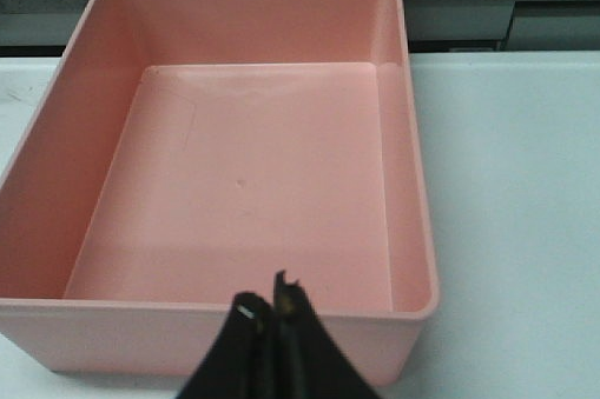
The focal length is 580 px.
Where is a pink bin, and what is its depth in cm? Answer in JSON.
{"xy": [221, 139], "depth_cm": 48.0}
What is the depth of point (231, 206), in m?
0.43
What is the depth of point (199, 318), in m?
0.28
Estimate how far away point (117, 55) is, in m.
0.49
